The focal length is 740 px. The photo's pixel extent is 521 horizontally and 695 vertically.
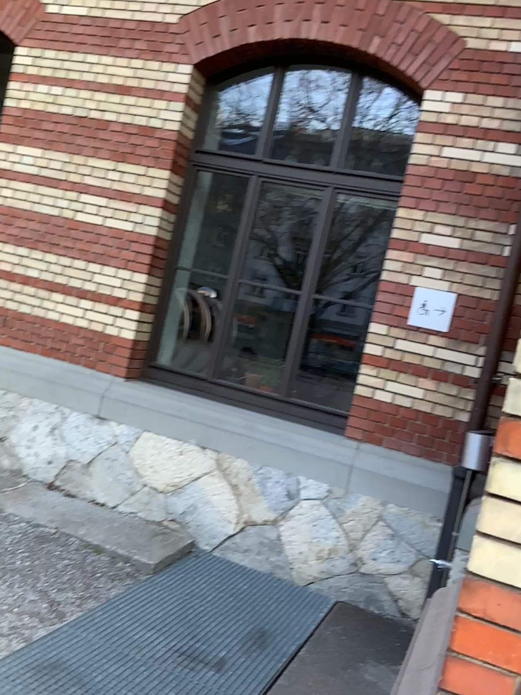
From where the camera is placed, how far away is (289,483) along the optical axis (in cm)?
490

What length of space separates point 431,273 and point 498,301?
45cm

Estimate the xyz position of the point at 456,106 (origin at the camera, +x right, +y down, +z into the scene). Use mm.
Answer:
(1258, -1546, 4740)

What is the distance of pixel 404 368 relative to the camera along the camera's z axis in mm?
4804

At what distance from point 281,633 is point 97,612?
984mm

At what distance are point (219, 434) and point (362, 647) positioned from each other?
65.0 inches

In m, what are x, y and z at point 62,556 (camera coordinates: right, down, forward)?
(-1.15, 1.21, 4.31)

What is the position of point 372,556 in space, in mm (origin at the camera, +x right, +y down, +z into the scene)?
(719, 1338, 4764)

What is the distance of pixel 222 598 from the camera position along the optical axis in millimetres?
4281

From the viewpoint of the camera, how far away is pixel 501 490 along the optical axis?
1.24m

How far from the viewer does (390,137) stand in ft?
16.1

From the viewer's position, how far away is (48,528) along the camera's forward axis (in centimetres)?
463

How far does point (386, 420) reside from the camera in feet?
15.8

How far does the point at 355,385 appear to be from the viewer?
4.89 meters

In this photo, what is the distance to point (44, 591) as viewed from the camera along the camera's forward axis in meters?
3.86
